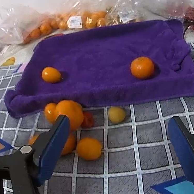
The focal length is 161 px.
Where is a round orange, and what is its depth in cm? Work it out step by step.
Position in the image: (142, 68)
Endpoints: (130, 68), (155, 68)
Apparent size = 155 − 130 = 25 px
Actual size ≈ 4.4 cm
Depth = focal length × actual size ÷ apparent size = 161 × 4.4 ÷ 25 = 28.3 cm
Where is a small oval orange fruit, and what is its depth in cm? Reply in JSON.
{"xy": [51, 75], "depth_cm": 29.7}
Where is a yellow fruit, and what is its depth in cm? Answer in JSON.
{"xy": [117, 114], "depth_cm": 22.9}
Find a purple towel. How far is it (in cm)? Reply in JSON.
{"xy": [105, 60], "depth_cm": 34.0}
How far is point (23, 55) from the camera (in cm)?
42.2
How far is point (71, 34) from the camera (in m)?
0.389
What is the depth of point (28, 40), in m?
0.468
